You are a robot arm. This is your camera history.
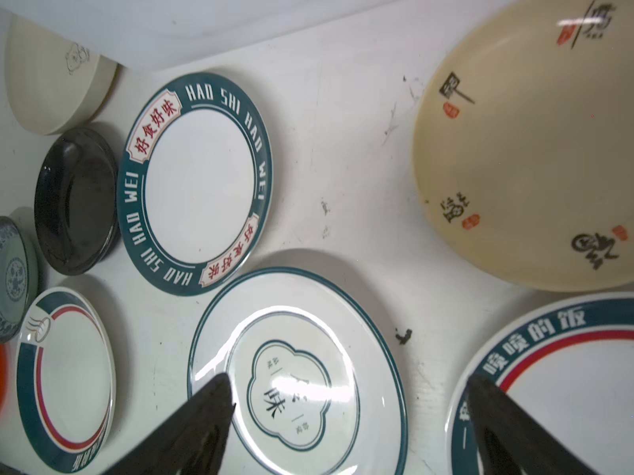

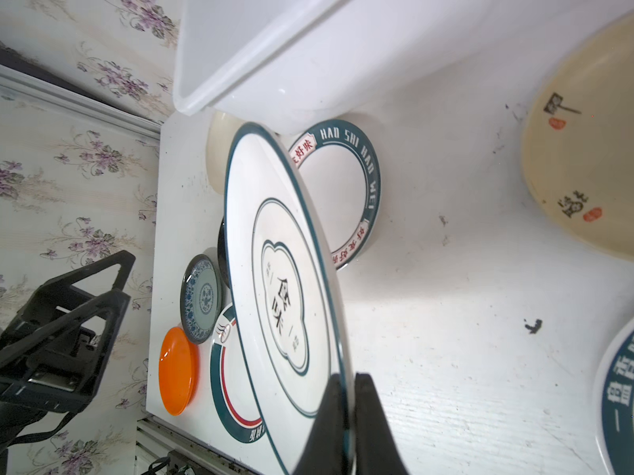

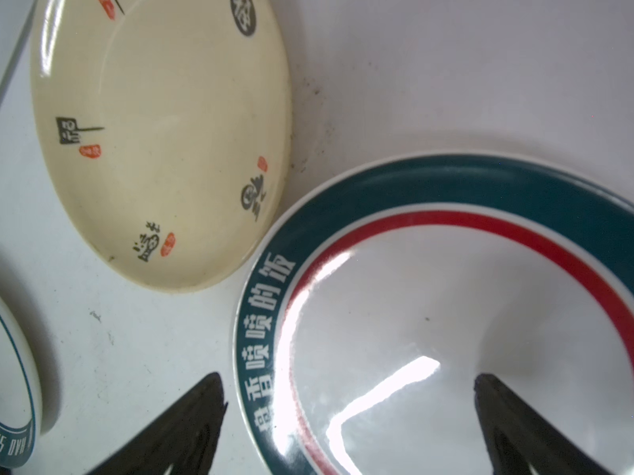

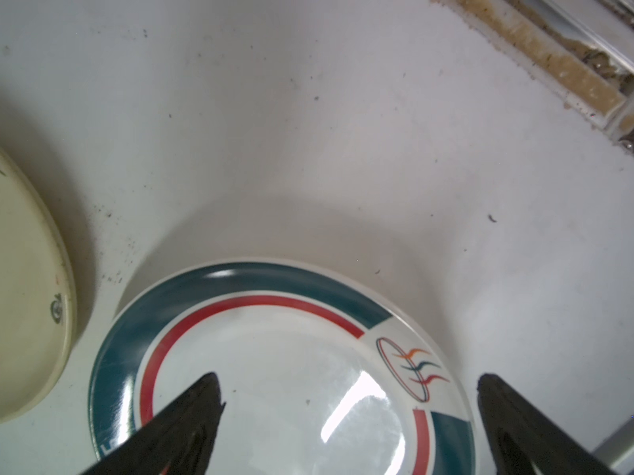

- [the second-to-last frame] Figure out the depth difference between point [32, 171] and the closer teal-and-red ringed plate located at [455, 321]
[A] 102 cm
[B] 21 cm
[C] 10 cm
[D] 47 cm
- C
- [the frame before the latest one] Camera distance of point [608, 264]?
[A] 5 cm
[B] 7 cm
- B
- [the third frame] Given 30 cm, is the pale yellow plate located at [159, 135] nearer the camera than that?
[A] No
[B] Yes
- B
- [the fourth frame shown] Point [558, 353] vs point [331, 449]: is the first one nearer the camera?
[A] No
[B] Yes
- B
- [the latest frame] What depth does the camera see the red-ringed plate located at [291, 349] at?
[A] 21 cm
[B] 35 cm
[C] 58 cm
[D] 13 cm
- D
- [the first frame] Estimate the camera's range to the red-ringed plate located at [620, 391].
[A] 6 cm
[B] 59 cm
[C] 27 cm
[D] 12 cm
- D
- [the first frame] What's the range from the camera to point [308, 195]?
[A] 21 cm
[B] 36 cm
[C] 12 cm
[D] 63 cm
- A
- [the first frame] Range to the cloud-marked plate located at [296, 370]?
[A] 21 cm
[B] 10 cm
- A
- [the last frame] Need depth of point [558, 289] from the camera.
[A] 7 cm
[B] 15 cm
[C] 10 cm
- C
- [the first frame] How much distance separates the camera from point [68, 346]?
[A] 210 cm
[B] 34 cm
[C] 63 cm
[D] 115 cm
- B
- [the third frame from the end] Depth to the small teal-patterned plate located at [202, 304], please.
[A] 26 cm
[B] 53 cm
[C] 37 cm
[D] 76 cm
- B
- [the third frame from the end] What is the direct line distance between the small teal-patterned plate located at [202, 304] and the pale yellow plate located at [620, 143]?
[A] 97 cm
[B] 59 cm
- B
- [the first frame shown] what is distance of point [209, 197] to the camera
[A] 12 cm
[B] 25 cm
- B
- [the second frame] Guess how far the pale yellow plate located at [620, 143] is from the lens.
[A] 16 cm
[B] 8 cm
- A
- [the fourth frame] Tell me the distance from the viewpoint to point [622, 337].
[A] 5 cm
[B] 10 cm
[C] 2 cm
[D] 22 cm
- B
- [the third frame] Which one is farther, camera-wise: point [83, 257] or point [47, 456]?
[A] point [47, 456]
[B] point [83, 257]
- A
